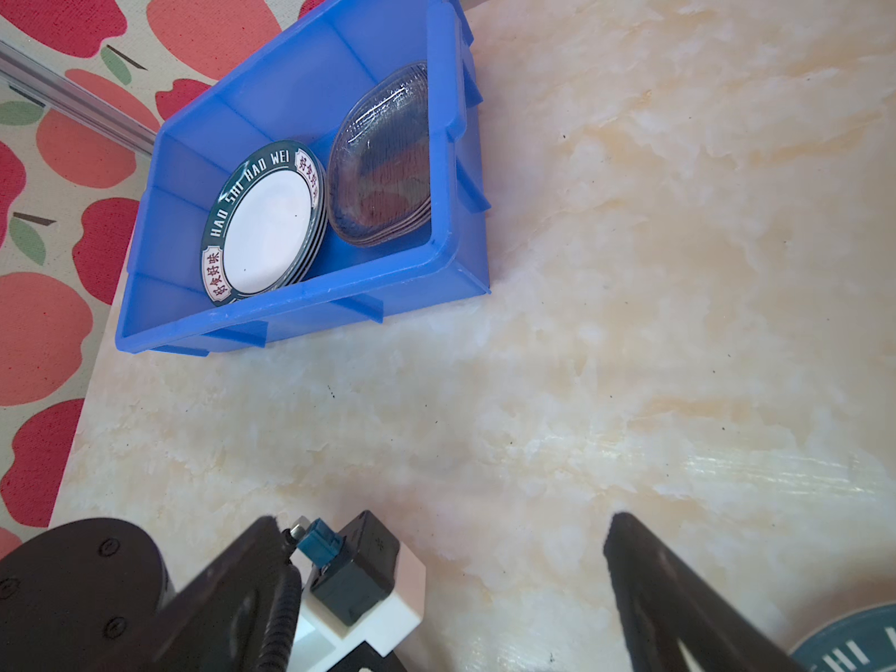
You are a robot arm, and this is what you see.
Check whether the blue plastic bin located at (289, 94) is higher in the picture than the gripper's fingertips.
Yes
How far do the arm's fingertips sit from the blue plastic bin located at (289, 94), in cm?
About 41.4 centimetres
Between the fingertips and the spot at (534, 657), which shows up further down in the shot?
The spot at (534, 657)
